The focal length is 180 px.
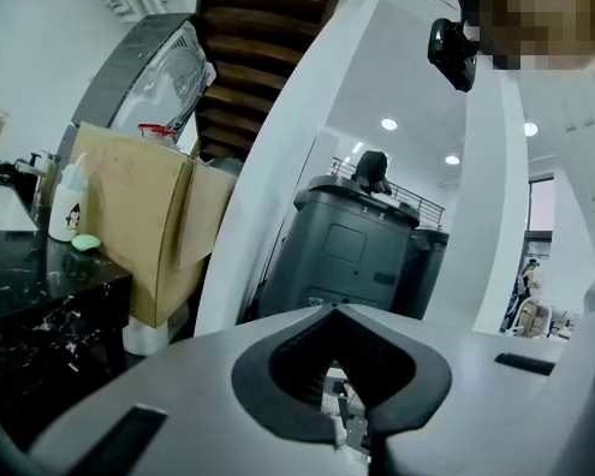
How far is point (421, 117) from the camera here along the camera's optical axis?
13.393 feet

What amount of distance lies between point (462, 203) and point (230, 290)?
98.9cm

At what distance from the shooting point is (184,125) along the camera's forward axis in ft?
3.630

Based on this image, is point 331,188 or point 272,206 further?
point 272,206

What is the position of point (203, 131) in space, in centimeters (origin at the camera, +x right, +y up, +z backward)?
(-126.7, 133.2, -207.1)

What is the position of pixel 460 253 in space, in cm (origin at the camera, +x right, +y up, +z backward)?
(63.6, -7.7, -54.7)

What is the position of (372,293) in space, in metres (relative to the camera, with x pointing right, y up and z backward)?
(0.306, -0.242, -0.714)

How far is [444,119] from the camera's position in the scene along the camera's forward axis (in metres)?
3.762

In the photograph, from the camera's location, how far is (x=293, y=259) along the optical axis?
72.5 cm

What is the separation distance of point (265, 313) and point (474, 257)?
0.862m

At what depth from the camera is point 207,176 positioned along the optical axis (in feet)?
1.408

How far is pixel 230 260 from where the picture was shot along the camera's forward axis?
23.58 inches

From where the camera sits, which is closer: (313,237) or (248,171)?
(248,171)

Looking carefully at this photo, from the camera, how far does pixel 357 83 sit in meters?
3.957

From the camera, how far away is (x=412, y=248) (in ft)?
3.207

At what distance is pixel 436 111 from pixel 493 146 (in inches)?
224.14

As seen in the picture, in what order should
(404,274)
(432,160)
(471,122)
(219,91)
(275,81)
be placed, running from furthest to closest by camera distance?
(432,160) > (219,91) > (275,81) > (404,274) > (471,122)

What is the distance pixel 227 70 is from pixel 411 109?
5410mm

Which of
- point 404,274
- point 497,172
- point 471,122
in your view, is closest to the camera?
point 497,172

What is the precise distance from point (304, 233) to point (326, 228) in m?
0.088

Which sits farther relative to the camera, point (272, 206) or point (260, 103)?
point (260, 103)

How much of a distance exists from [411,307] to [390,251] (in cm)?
51.9

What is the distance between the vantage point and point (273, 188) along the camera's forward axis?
2.381 feet
